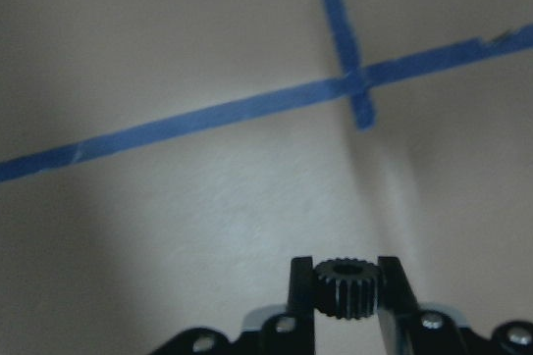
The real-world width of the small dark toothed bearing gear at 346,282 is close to 1.9 centimetres.
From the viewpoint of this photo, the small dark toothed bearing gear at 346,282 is 13.4 centimetres away.
